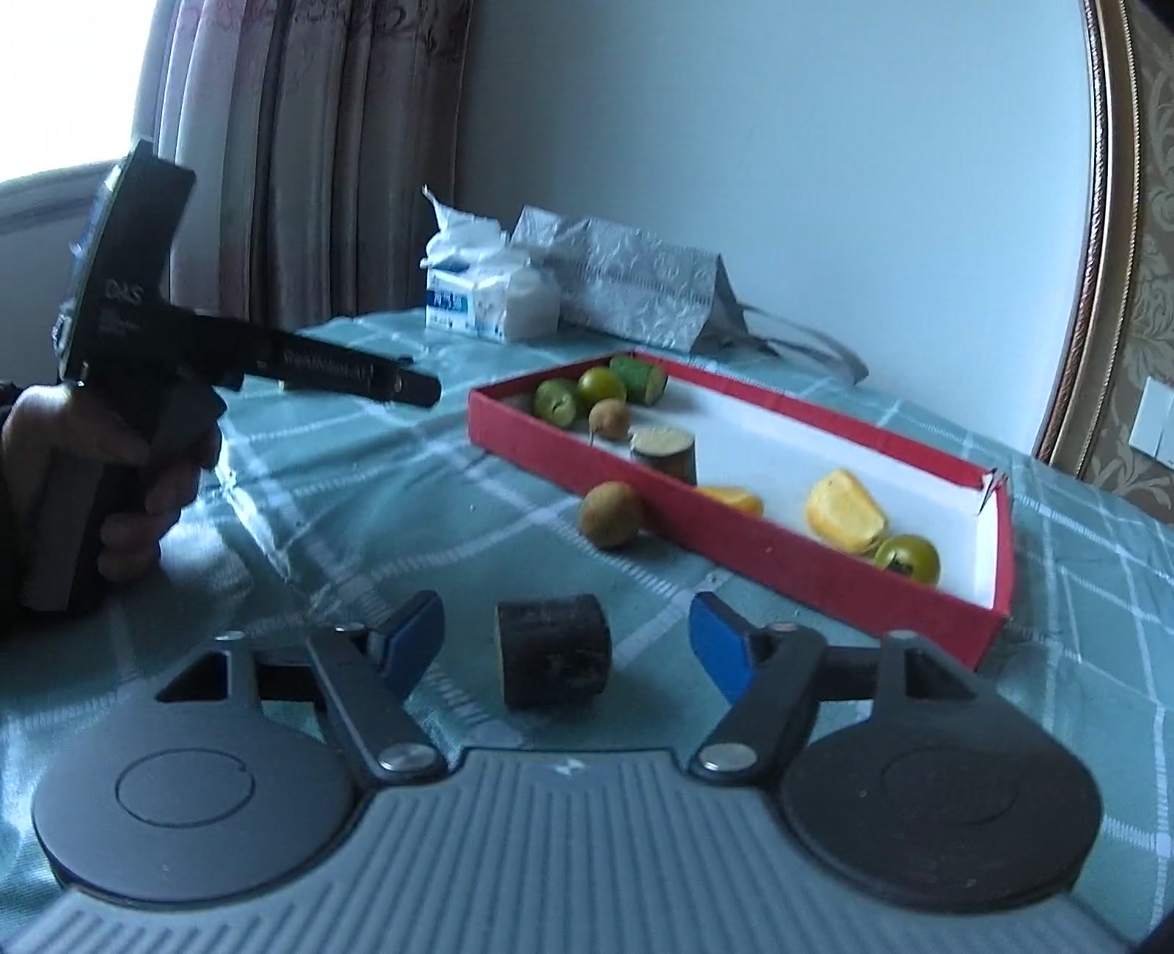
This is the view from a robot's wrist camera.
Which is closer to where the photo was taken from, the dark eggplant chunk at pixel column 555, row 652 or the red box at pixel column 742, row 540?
the dark eggplant chunk
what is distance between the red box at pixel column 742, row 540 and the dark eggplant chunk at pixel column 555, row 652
11.4cm
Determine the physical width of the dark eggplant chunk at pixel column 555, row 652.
3.4cm
